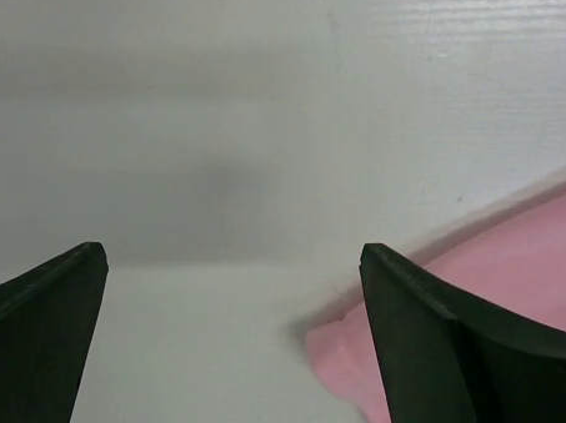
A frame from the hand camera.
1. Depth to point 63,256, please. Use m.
0.128 metres
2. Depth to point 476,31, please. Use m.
0.188 metres
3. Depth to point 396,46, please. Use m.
0.190 metres
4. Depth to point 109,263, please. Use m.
0.234 metres
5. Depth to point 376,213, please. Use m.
0.221 metres
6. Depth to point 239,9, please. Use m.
0.184 metres
